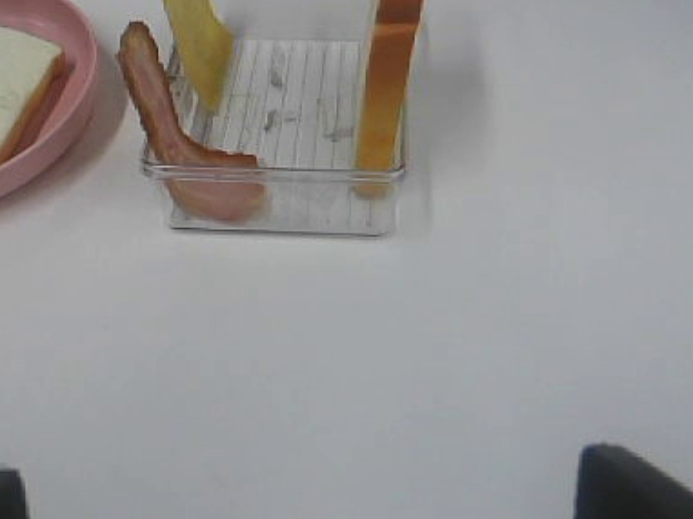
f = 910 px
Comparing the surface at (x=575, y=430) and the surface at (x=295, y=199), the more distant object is the surface at (x=295, y=199).
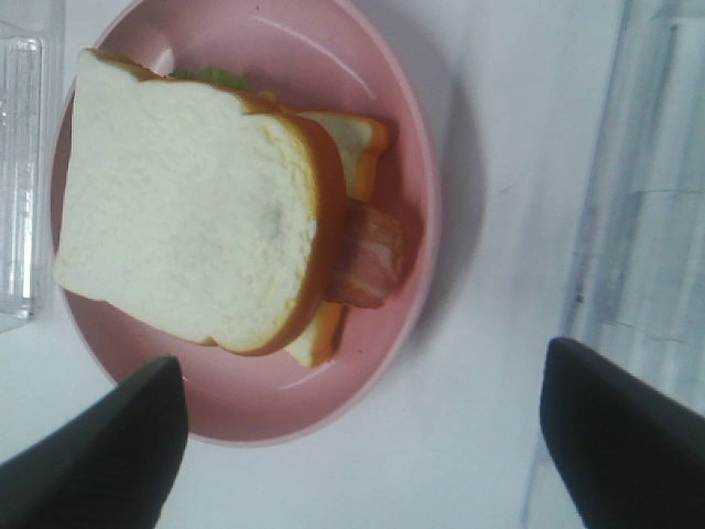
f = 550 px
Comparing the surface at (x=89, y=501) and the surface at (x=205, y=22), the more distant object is the surface at (x=205, y=22).
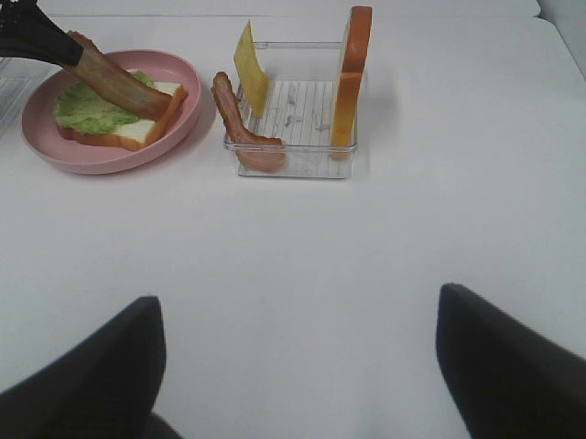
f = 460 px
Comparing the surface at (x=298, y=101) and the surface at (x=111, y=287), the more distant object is the surface at (x=298, y=101).
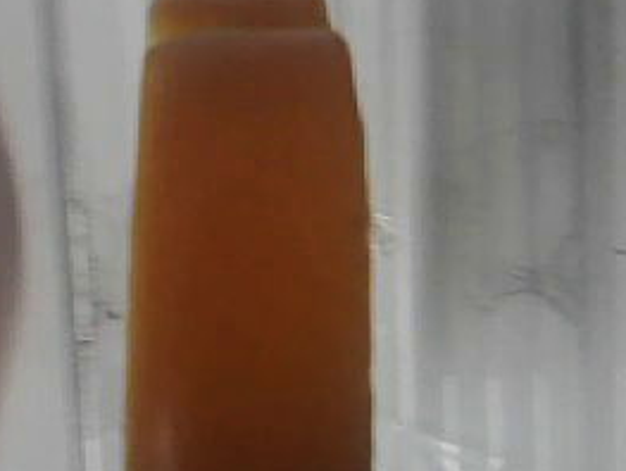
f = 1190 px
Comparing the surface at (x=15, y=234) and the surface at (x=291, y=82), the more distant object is the surface at (x=15, y=234).
